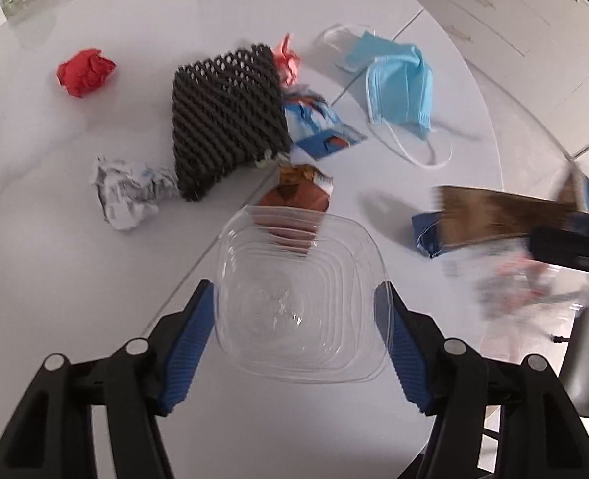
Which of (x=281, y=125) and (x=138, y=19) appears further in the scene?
(x=138, y=19)

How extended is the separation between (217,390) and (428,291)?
183 millimetres

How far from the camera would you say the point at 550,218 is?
0.126 metres

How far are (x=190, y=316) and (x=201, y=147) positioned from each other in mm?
150

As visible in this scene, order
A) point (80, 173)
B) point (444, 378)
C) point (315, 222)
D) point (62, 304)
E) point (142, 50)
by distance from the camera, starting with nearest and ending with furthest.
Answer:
1. point (444, 378)
2. point (315, 222)
3. point (62, 304)
4. point (80, 173)
5. point (142, 50)

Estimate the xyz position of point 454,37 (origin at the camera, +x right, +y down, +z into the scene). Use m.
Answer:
(1.005, -1.226, 1.361)

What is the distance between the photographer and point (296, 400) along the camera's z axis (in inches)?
7.81

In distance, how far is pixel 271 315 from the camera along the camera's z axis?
0.492 feet

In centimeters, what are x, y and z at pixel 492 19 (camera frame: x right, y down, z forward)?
(114.9, -122.5, 109.4)

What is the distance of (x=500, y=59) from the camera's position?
4.201 ft

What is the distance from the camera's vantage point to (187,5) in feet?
0.972

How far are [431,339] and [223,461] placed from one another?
193 mm

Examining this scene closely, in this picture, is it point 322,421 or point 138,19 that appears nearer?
point 322,421

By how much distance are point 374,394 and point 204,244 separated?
17.4cm

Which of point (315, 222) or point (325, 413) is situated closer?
point (315, 222)

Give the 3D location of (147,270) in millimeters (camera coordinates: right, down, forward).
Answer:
(-110, 25, 208)

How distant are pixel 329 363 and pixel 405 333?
7.7 cm

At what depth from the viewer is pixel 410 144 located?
0.892 feet

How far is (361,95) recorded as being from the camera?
0.924ft

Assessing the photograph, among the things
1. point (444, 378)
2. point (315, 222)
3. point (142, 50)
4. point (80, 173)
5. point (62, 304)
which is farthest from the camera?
point (142, 50)

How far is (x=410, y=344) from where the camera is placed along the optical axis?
0.081m

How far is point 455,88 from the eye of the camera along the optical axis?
0.314 meters

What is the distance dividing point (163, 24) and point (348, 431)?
471 mm
